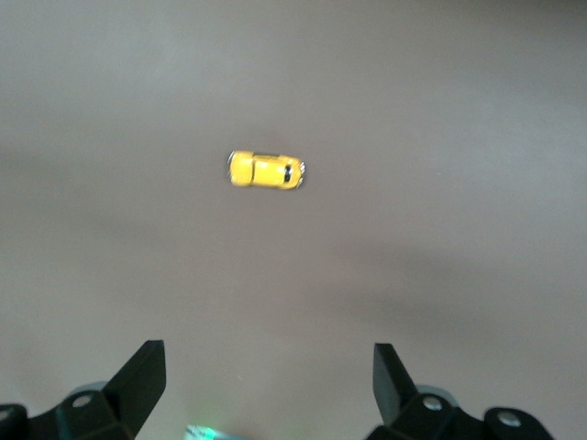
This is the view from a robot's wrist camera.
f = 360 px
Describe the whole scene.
A small yellow toy car sits on a smooth, plain grey surface, seen from above. Two black gripper fingers with metal screws reach in from the bottom corners. Between them, at the bottom edge, is part of something with a bright green glow.
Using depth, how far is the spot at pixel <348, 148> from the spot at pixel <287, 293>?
Approx. 251 mm
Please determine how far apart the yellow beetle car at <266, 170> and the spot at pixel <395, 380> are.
Approx. 416 mm
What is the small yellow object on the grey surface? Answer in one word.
Car
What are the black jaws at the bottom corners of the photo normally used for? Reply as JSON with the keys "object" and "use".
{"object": "gripper jaws", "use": "grasping and holding objects"}
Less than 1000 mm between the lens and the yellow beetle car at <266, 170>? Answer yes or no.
Yes
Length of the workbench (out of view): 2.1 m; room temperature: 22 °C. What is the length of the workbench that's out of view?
The workbench is 2.1 m long.
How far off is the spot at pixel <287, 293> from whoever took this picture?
Approx. 583 mm
